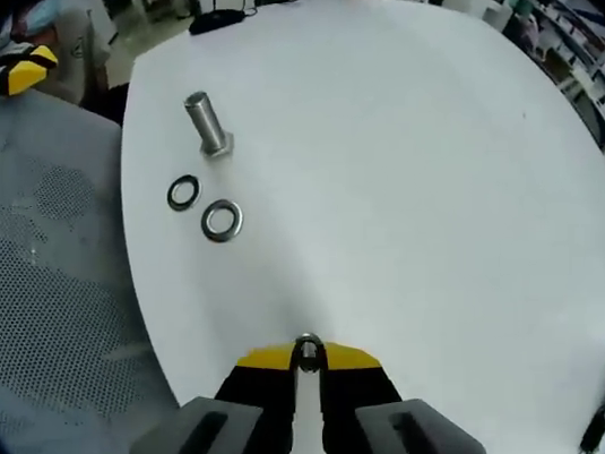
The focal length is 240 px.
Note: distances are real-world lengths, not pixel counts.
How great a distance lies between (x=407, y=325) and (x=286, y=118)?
0.219 metres

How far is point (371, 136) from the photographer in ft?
0.712

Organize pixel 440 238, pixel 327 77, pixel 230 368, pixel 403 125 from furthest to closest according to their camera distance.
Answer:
pixel 327 77 → pixel 403 125 → pixel 440 238 → pixel 230 368

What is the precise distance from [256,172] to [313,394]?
0.614ft

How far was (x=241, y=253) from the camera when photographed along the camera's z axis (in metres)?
0.181

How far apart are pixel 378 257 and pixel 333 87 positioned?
0.647 feet

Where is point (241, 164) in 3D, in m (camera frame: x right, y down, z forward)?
(-0.055, -0.057, 0.208)

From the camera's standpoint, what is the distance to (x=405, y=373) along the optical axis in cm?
14.8

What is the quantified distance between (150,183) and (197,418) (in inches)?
8.84

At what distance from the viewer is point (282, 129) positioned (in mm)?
221

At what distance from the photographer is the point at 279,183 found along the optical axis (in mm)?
200

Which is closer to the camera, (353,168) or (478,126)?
(353,168)

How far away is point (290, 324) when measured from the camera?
16.3cm

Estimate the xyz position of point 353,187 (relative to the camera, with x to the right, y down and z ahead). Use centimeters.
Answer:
(4.3, -3.4, 19.8)

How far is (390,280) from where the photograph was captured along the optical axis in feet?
0.565

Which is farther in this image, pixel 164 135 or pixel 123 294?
pixel 164 135

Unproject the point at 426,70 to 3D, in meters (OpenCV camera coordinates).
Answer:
(0.186, -0.237, 0.267)

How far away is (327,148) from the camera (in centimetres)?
21.2

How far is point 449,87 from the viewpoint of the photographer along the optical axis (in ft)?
0.839

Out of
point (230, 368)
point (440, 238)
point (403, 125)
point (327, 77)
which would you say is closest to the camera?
point (230, 368)

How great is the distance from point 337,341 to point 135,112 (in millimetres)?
372

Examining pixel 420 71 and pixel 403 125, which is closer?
pixel 403 125

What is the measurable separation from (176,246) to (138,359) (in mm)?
117
